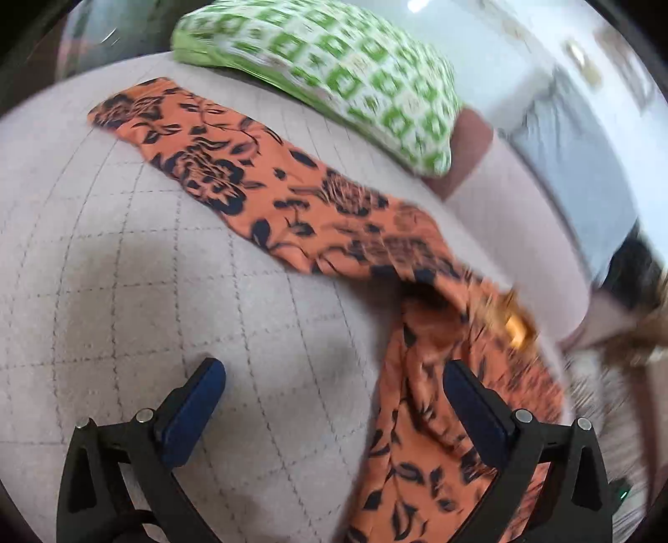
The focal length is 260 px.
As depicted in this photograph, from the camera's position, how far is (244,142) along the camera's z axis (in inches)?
7.49

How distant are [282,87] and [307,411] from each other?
0.388 metres

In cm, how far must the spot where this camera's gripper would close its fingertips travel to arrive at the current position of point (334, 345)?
1.9

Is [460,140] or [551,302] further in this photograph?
[551,302]

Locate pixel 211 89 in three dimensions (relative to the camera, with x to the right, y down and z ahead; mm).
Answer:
(-152, -249, 224)

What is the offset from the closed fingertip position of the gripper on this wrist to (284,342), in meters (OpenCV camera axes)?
(-0.025, -0.005, 0.002)

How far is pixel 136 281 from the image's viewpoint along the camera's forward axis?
99 mm

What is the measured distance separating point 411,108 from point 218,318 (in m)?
0.364

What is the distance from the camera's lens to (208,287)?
0.401ft

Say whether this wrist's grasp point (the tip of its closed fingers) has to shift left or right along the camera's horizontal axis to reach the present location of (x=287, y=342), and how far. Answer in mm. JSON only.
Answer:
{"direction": "left", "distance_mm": 24}

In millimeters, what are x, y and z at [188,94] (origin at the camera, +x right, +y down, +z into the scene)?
(-156, -208, 186)

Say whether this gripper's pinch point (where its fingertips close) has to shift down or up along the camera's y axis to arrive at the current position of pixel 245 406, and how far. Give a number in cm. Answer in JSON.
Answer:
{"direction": "down", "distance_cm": 2.0}

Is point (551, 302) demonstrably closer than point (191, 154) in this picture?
No

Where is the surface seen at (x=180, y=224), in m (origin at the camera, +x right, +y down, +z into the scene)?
(-0.089, -0.037, 0.129)

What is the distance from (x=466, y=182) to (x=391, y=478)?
522 mm

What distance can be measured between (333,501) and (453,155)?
0.559 m

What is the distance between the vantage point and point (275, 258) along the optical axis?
0.157 meters

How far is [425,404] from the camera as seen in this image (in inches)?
5.43

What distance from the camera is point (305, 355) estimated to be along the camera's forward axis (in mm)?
136

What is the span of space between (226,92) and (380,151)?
257mm

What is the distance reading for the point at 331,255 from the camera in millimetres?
145

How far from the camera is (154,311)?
0.099 metres

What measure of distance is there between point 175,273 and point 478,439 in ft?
0.507

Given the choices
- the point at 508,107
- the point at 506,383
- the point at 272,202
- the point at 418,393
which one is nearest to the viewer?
the point at 418,393

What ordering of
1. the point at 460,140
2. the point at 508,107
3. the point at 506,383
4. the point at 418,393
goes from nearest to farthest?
the point at 418,393, the point at 506,383, the point at 460,140, the point at 508,107

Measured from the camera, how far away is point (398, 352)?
159 mm

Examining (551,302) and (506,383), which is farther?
(551,302)
